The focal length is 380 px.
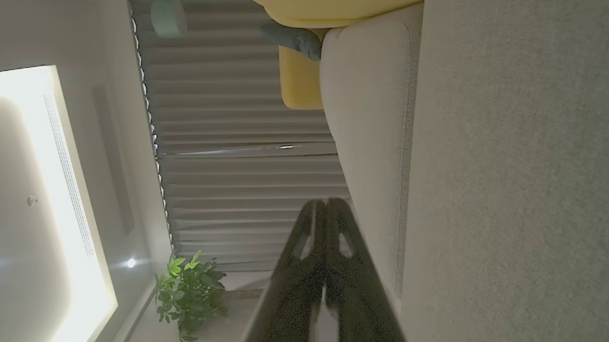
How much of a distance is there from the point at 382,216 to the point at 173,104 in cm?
363.0

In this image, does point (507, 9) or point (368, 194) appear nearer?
point (507, 9)

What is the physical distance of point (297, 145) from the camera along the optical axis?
13.288 feet

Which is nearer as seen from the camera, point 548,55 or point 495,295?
point 548,55

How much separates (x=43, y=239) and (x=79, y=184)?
525 millimetres

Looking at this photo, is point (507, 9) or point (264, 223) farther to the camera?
point (264, 223)

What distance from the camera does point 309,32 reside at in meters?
2.360

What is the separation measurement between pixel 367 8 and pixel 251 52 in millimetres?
3171

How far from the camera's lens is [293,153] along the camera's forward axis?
160.70 inches

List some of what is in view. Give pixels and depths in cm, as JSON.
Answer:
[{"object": "plant", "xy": [189, 295], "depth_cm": 353.9}]

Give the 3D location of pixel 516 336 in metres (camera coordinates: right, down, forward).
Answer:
(0.118, 0.092, 0.200)

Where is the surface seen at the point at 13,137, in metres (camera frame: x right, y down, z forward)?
(-1.939, -0.223, 2.559)

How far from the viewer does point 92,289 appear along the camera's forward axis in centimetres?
344.4

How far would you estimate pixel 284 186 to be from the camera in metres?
4.206

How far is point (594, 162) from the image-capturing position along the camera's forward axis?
14.6cm

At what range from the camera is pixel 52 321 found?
2.925 meters

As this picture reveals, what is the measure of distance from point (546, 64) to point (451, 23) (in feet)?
0.416

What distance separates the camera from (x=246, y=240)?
4441mm
